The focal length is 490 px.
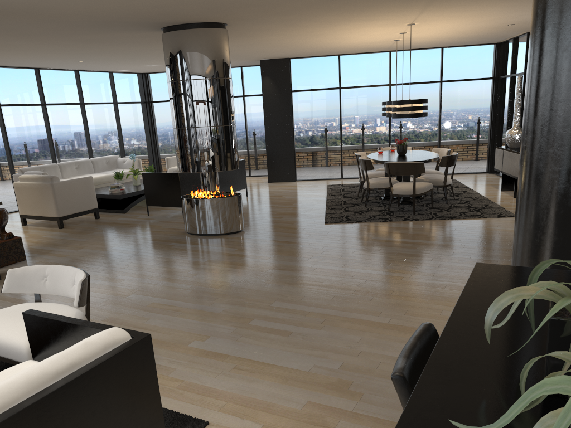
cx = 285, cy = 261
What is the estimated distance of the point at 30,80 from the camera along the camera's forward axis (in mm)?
9909

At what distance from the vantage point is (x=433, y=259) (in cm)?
531

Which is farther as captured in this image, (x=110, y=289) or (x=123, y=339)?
(x=110, y=289)

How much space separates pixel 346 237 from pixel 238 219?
157 cm

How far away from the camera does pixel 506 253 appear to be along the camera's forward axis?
17.6ft

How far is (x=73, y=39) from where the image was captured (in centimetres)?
684

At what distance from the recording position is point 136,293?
4.82 m

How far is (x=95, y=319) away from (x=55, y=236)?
3806 mm

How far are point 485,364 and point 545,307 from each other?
0.40 meters

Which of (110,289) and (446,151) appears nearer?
(110,289)

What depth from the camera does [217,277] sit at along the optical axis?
5.17m

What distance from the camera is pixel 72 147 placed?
10908 millimetres

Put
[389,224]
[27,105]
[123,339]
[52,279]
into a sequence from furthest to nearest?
[27,105] > [389,224] > [52,279] > [123,339]

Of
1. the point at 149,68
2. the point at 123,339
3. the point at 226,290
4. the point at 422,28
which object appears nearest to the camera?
the point at 123,339

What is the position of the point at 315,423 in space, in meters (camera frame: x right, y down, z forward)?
(0.16, 0.88, 2.68)

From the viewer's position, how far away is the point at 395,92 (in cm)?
1094

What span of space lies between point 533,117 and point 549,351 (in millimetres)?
1845

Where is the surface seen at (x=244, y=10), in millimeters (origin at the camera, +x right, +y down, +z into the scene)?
(-464, -2837, 5576)

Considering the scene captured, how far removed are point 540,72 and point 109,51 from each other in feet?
25.0

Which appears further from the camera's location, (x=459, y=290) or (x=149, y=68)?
(x=149, y=68)

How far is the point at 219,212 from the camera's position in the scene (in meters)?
6.82

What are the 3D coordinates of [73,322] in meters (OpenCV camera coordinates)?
(-0.99, 0.29, 2.30)

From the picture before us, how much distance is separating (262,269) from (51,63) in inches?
274
